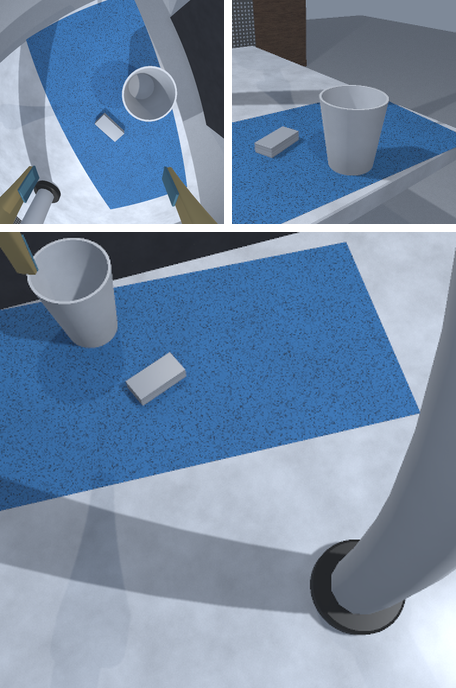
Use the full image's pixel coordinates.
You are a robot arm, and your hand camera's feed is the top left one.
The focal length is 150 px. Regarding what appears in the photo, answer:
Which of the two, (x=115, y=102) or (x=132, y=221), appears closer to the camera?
(x=115, y=102)

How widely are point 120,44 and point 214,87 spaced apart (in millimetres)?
655

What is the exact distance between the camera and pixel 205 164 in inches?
42.93

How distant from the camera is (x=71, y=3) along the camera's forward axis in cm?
78.4

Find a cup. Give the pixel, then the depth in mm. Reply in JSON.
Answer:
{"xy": [149, 94], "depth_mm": 318}

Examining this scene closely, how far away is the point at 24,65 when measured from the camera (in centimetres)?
31.3

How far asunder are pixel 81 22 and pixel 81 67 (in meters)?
0.100

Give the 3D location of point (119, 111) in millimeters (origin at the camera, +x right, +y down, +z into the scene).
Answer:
(16, -2, 336)

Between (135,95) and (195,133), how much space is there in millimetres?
913

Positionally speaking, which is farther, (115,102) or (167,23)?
(167,23)

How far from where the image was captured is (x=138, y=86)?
1.032 feet

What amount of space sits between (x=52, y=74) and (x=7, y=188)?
48.8 centimetres

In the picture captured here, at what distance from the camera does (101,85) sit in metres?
0.321

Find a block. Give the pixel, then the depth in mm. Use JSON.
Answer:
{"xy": [109, 127], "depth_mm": 332}

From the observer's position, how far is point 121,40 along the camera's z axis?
0.955 feet

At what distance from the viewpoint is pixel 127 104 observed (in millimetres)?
241

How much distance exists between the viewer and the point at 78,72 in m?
0.315

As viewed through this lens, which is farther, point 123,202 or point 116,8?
point 123,202

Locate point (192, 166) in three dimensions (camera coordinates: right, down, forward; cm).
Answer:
(22.8, 15.8, 37.7)
